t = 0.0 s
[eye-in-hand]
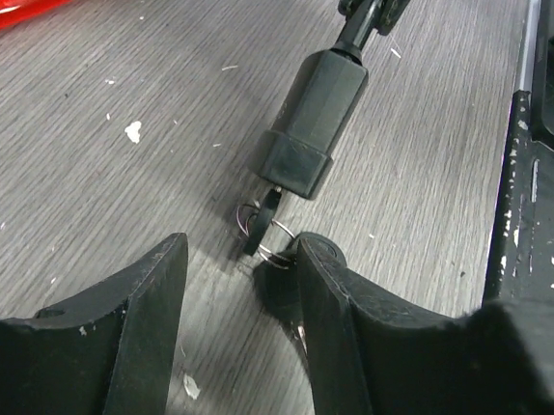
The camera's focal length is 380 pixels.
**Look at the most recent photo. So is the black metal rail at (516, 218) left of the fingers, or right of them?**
Right.

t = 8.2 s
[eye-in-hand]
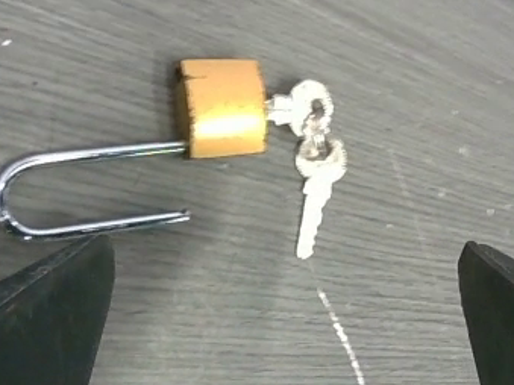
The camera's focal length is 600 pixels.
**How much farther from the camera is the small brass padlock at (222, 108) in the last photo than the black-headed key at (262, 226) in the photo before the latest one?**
0.03 m.

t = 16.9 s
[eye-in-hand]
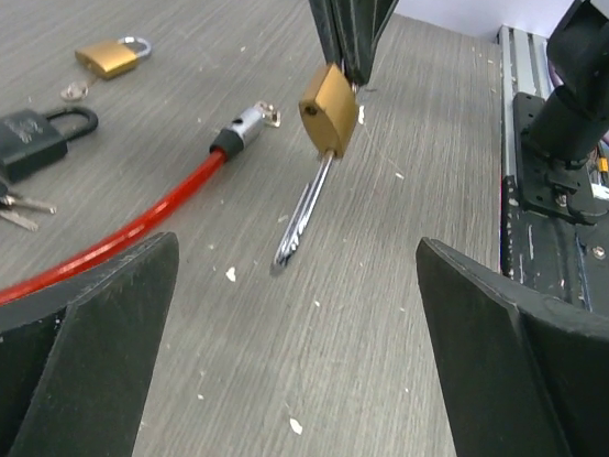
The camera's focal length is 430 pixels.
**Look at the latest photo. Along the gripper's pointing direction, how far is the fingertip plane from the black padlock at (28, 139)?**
About 0.15 m.

